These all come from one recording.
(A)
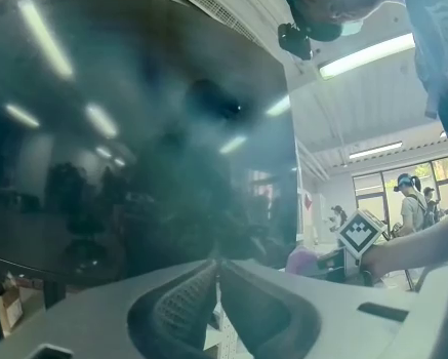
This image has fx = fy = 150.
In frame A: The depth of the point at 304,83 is 177.4 cm.
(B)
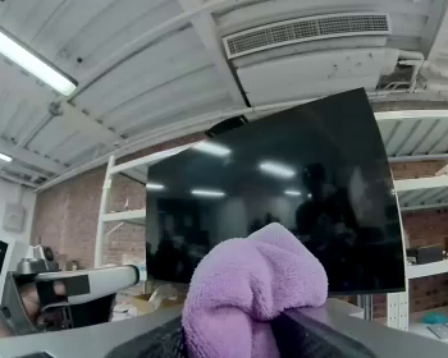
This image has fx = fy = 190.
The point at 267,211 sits 77.2 cm from the camera.
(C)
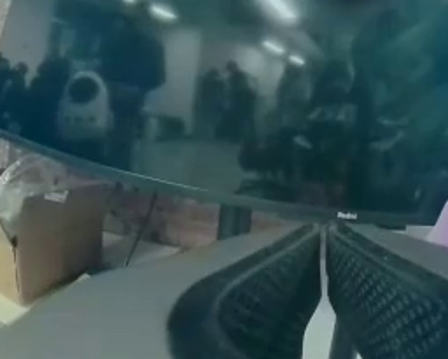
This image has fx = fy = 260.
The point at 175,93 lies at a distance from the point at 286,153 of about 15.5 cm.
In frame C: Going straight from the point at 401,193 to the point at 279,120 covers 16.9 cm.
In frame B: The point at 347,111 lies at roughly 67.2 cm from the camera.
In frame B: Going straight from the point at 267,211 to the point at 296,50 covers 148.5 cm.
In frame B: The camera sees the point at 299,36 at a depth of 134.2 cm.
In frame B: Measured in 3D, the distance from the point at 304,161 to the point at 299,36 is 128.2 cm.
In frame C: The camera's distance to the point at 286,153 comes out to 29.8 cm.
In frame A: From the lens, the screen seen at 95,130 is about 19.7 cm away.
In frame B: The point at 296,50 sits 146.1 cm from the camera.
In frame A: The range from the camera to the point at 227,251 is 29.0 cm.
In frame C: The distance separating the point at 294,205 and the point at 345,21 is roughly 22.8 cm.
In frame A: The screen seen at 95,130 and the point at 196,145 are 17.7 cm apart.
